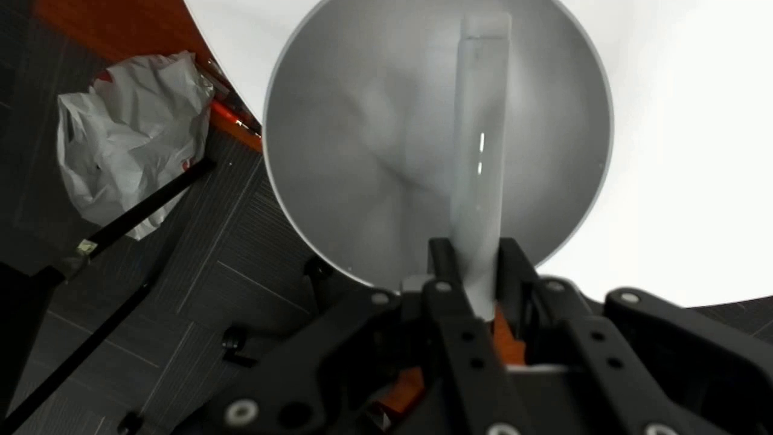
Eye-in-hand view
Report the depth value at the white plastic bag. Use mm.
Answer: 839mm.
How long is the white plastic bag physically? Use mm.
Answer: 348mm.
